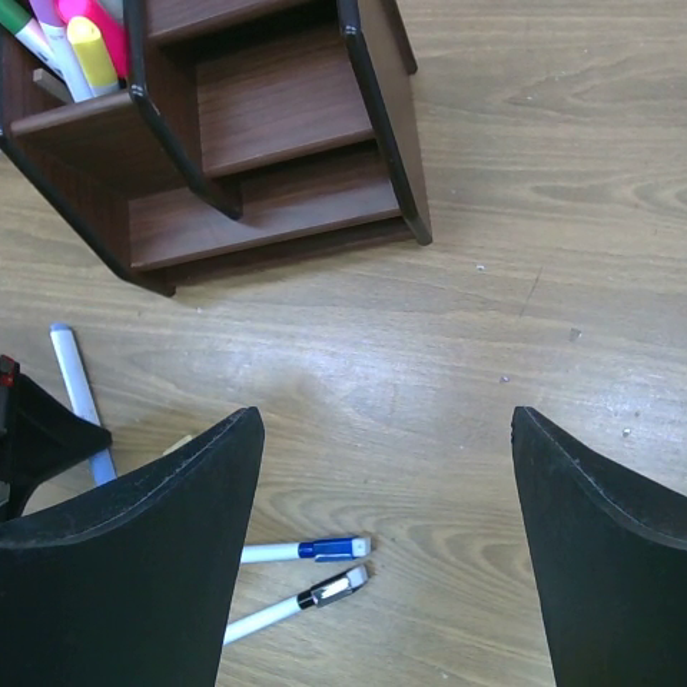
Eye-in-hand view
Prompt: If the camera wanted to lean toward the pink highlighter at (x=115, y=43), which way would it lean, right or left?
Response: Left

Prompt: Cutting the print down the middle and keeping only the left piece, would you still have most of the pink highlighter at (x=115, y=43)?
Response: Yes

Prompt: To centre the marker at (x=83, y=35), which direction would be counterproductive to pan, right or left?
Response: Right

